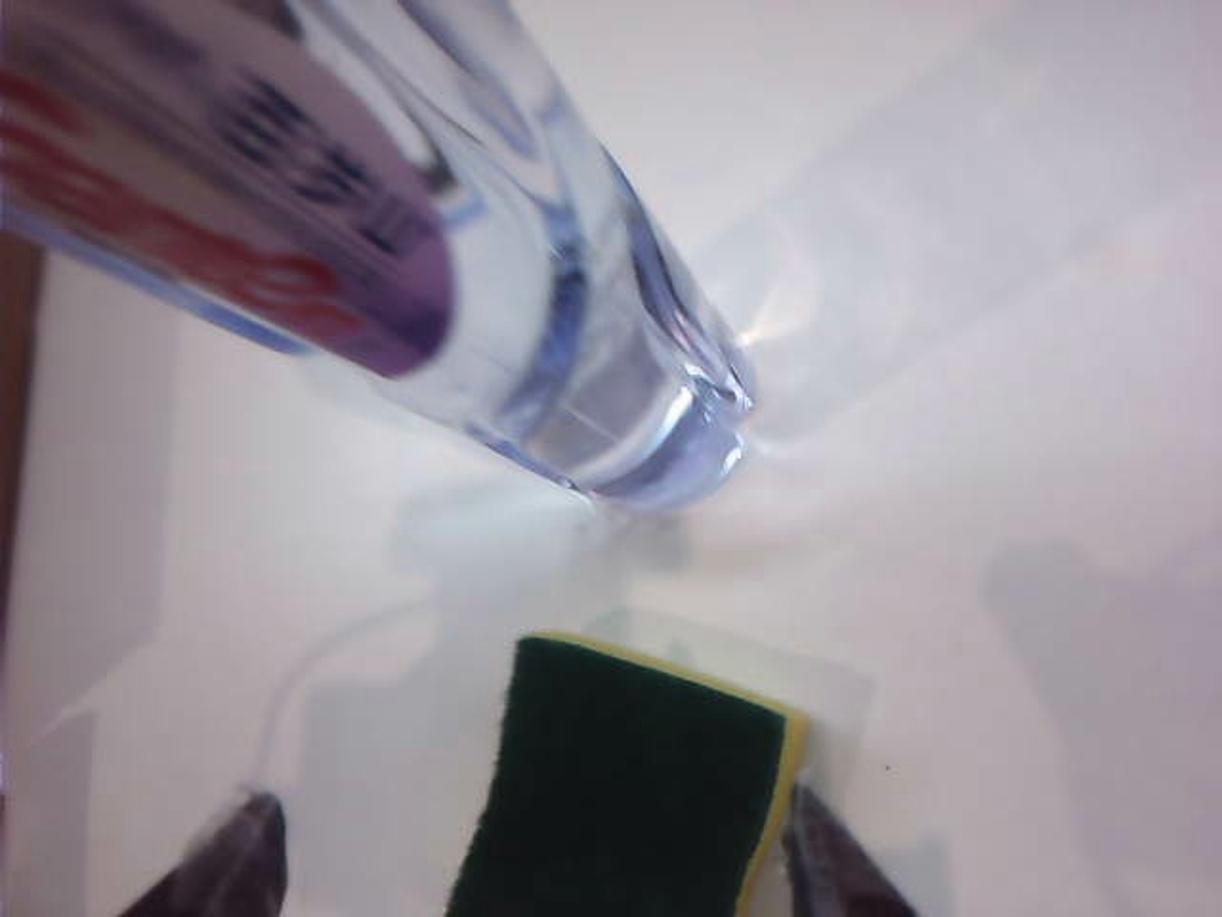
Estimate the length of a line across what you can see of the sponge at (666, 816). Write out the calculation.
Physical size ≈ 6.7 cm
Edges: (496, 771), (769, 844)
Size in pixels = √((769 − 496)² + (844 − 771)²) = 283 px
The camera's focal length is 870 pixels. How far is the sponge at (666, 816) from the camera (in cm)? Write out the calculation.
Distance from the camera = focal length × physical size / size in pixels = 870 × 6.7 / 283 = 20.6 cm
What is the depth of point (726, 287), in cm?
25.1
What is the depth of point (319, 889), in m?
0.257
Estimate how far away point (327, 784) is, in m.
0.264
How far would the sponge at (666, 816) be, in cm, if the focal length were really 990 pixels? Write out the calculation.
Distance from the camera = focal length × physical size / size in pixels = 990 × 6.7 / 283 = 23.4 cm
